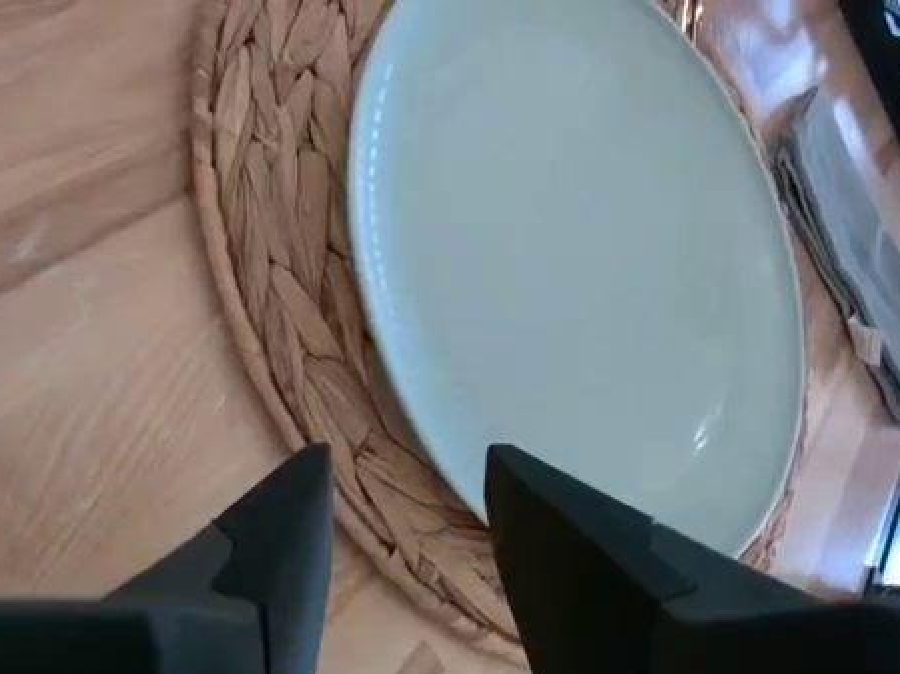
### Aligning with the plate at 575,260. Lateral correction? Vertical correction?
0.078 meters to the right and 0.005 meters up, then it's aligned.

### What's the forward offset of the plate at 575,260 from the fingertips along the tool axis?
The plate at 575,260: 0.169 meters.

